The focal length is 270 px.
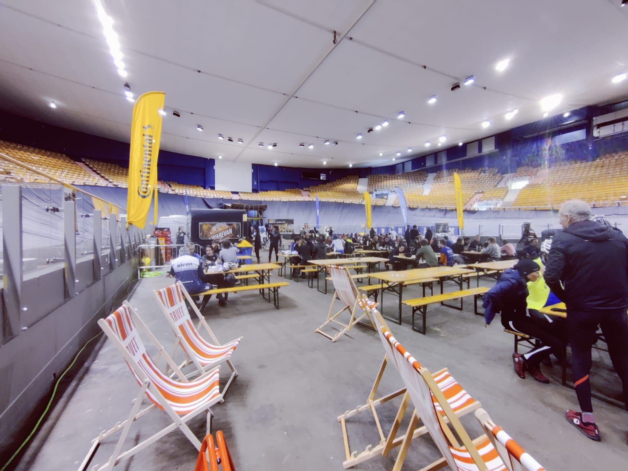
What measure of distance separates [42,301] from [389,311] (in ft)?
15.1

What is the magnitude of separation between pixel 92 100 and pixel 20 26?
4.13 meters

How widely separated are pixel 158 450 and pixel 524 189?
17.2m

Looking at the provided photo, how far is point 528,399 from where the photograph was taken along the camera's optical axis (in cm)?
235

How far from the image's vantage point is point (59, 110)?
1098cm

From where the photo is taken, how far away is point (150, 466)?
1.70 metres

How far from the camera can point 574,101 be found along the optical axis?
10.9 meters

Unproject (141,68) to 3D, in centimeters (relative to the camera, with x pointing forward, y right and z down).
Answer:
(752, -485, -470)

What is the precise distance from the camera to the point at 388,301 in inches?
220

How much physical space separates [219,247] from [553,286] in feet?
22.9

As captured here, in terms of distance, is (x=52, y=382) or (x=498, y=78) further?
(x=498, y=78)

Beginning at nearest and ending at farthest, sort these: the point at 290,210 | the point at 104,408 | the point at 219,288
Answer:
the point at 104,408 < the point at 219,288 < the point at 290,210

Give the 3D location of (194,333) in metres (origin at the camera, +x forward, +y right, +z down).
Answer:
(2.80, -1.25, 1.03)

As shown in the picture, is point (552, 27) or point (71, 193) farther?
point (552, 27)

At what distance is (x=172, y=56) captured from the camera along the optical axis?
22.9 feet

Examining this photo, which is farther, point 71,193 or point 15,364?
point 71,193

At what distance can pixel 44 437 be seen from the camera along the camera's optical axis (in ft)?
6.34

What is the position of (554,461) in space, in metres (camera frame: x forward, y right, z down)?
(1.71, 1.53, 1.44)

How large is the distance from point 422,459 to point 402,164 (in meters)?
23.0

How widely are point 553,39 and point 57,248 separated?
10444 mm

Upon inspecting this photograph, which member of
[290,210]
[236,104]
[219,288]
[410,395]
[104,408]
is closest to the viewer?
[410,395]

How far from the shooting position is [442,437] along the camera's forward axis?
3.66 ft

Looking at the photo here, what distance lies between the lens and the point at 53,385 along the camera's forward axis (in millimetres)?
2525
